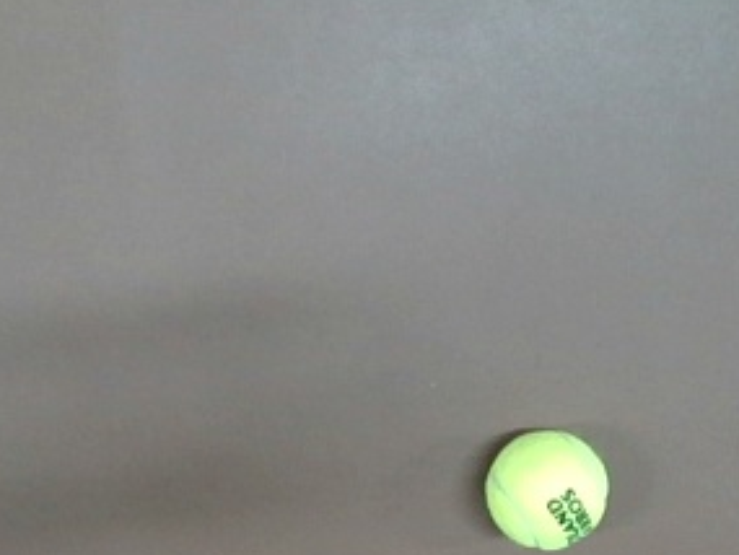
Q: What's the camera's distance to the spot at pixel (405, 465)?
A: 23.8 inches
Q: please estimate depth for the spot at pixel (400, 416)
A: 23.7 inches
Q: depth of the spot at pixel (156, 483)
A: 23.7 inches
